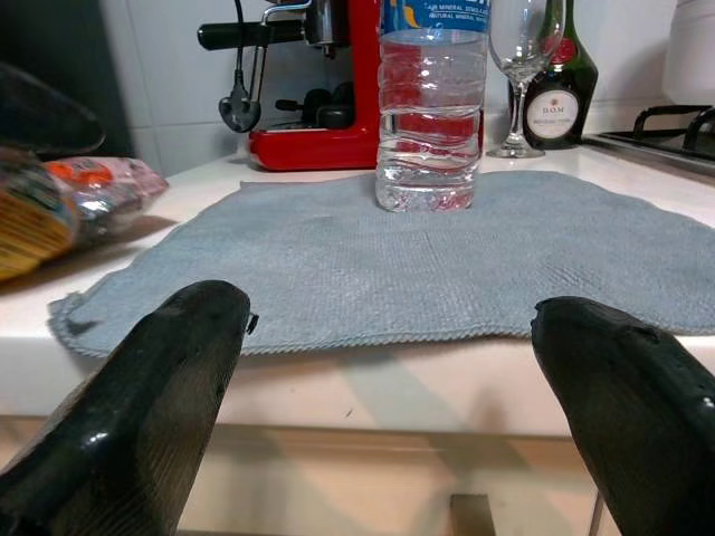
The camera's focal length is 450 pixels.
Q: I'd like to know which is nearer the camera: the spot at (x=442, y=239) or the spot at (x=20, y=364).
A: the spot at (x=20, y=364)
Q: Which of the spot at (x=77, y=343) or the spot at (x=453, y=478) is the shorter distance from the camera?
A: the spot at (x=77, y=343)
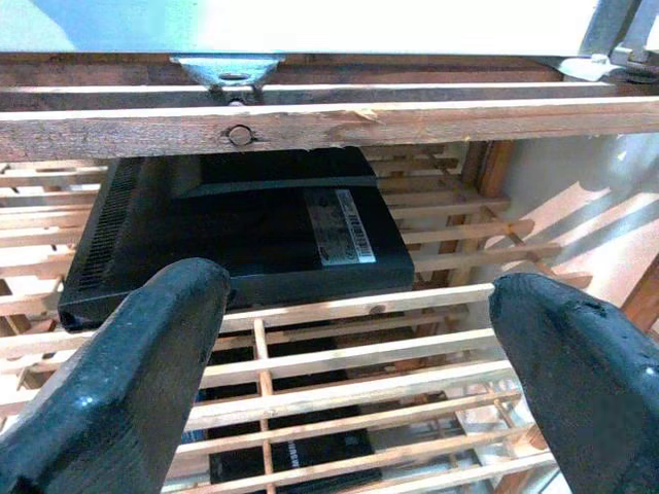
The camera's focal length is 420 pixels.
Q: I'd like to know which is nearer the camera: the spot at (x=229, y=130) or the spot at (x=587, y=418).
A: the spot at (x=587, y=418)
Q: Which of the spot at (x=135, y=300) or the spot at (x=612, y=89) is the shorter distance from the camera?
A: the spot at (x=135, y=300)
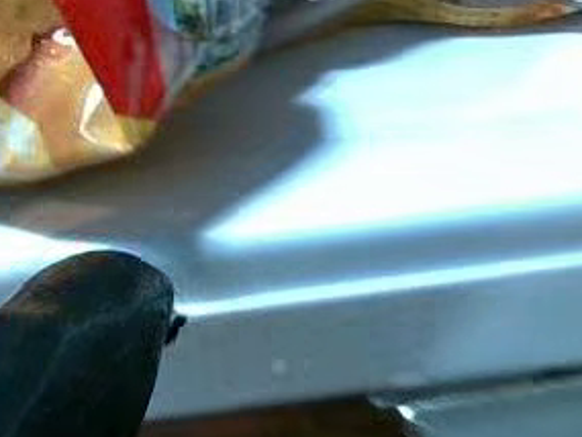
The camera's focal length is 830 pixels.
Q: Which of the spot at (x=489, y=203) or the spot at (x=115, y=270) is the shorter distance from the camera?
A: the spot at (x=115, y=270)
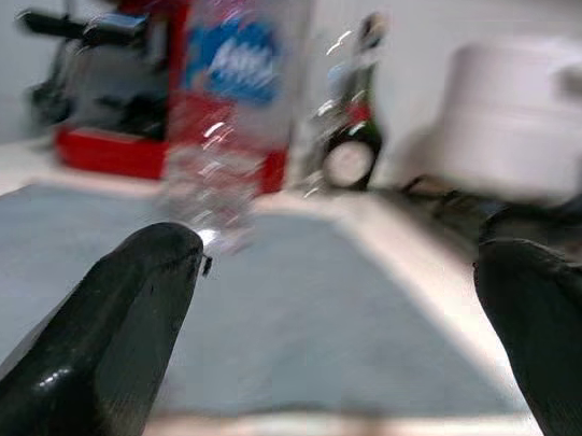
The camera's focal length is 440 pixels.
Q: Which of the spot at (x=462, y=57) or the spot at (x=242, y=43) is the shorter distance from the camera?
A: the spot at (x=242, y=43)
